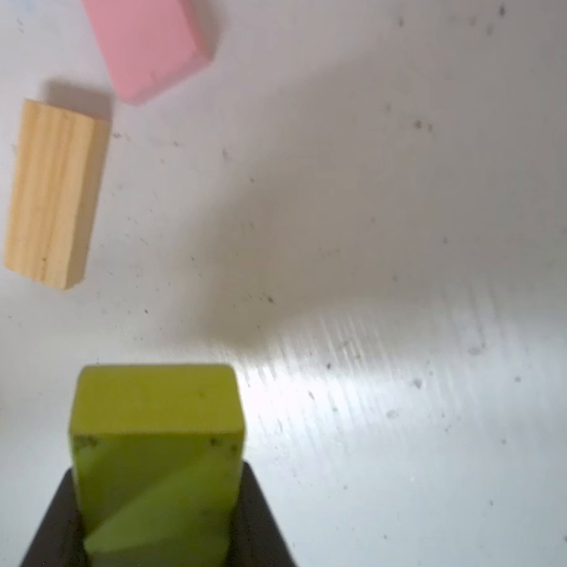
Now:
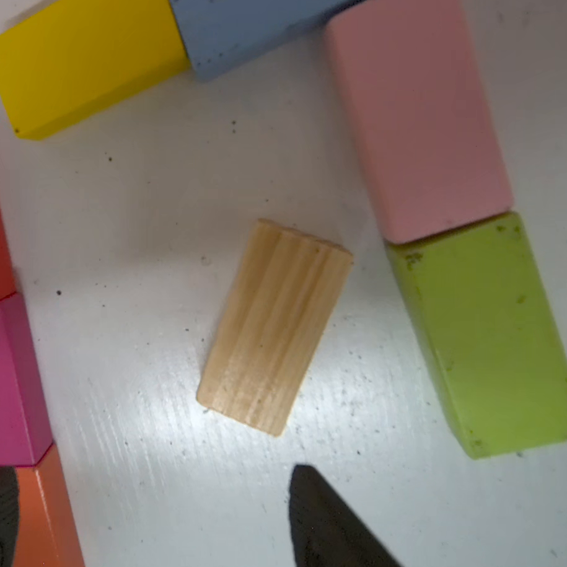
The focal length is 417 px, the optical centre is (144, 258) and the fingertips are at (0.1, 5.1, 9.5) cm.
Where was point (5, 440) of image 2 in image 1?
out of view
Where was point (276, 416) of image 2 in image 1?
[57, 271]
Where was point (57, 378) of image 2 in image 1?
out of view
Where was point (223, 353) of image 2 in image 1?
[14, 220]
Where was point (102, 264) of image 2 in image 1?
out of view
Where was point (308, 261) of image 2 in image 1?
[61, 128]
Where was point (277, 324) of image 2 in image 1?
[47, 188]
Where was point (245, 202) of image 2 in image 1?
[34, 90]
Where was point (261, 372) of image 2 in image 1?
[41, 233]
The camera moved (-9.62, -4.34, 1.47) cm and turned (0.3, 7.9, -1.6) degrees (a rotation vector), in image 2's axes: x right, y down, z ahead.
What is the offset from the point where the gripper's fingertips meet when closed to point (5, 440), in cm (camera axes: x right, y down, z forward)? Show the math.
Match in image 1: out of view, so can't triangulate
Depth by eye ≈ 15.9 cm
Right of the camera ≈ -5.3 cm
Down from the camera ≈ 6.5 cm
Offset = (right, down, depth) - fingertips = (-5.3, 6.5, 15.9) - (0.1, 5.1, 9.5) = (-5.4, 1.4, 6.4) cm
Is that point where the fingertips would close? no
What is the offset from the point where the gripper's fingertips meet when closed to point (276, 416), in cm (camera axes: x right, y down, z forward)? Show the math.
Match in image 1: (57, 271)
Lens distortion: small
Corrected for the turn = (57, 271) rotated by (-0.3, -7.9, 1.6) degrees = (-6, 270)
Shift in x = -6 - 276 = -282 px
Pixels from centre = -6 - 144 = -150 px
Depth = (focal length · move right - pixels from centre · move ahead) / shift = (417 · (-9.62) - (-150) · 1.47) / (-282) = (-4011.54 - (-220.5)) / (-282) = -3791.04 / (-282) = 13.4 cm
Right of the camera ≈ 4.2 cm
Down from the camera ≈ 4.7 cm
Offset = (right, down, depth) - fingertips = (4.2, 4.7, 13.4) - (0.1, 5.1, 9.5) = (4.1, -0.4, 3.9) cm
Is that point where the fingertips would close? no
